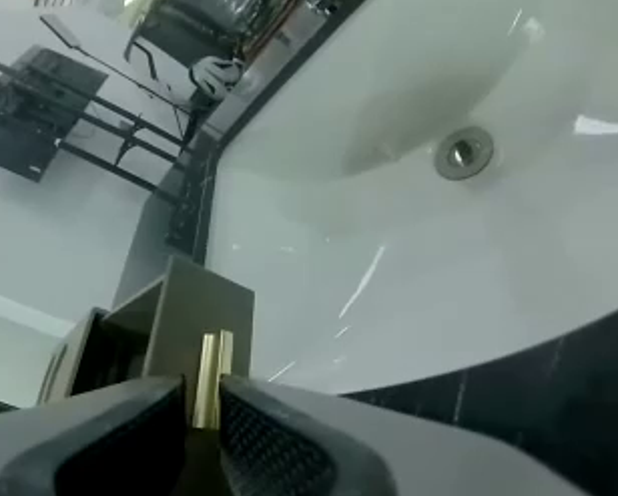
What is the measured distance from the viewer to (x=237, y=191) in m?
0.32

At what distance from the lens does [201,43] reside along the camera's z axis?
228.3 cm

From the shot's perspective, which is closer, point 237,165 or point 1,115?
point 237,165

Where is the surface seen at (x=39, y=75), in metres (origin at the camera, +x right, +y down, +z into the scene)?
(-1.657, -1.149, 1.243)

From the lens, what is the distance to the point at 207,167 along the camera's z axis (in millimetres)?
330

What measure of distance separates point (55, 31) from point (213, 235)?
2.69 metres

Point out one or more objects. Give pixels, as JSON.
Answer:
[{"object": "drain", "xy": [466, 153]}]

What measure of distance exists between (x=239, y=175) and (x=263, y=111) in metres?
0.08

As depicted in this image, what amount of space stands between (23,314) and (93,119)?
4.757 ft

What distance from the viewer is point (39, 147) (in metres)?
1.19

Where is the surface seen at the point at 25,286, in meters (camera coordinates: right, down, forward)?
(-0.692, 0.114, 0.535)

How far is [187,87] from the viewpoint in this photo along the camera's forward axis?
7.960 ft

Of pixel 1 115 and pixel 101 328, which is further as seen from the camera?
pixel 1 115

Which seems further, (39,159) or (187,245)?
(39,159)

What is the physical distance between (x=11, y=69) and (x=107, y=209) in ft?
3.84

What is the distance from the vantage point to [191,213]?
1.003 ft

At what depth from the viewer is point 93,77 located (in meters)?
1.62

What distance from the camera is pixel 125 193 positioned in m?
1.82
